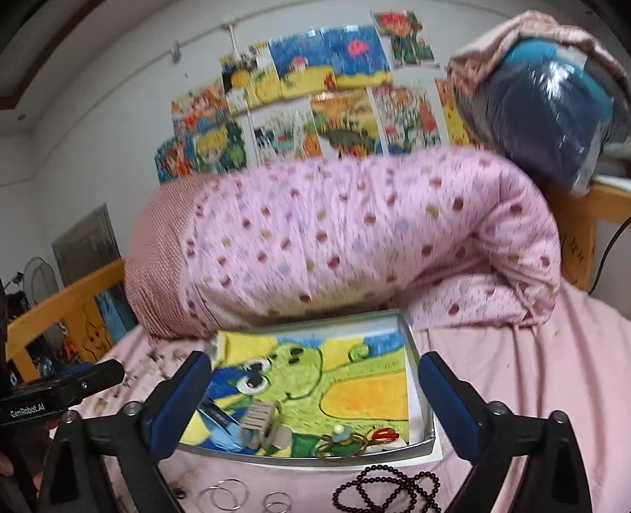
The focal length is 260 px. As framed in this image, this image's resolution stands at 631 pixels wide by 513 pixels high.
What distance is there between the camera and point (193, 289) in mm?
428

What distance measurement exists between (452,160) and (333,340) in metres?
0.355

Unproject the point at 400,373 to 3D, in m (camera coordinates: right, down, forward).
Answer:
(0.117, 0.157, 0.313)

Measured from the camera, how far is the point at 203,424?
28.4cm

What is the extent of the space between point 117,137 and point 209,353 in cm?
145.2

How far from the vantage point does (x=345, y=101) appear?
979mm

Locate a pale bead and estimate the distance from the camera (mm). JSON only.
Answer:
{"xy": [339, 429], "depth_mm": 224}

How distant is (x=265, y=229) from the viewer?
0.456m

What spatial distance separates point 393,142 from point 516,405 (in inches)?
42.04

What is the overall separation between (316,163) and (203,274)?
33.1 centimetres

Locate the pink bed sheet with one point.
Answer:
(572, 388)

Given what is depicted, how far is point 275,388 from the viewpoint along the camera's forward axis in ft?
1.117

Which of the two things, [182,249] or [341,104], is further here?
[341,104]

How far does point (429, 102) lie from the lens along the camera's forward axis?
3.099 feet

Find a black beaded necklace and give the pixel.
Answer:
[391, 497]

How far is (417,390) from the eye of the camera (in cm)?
27.3

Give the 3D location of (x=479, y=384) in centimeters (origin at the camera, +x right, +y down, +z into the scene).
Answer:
(20.2, 15.1, 24.0)

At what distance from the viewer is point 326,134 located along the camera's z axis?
3.374ft

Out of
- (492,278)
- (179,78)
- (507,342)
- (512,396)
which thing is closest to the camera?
(512,396)

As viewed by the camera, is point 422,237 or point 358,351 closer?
point 422,237
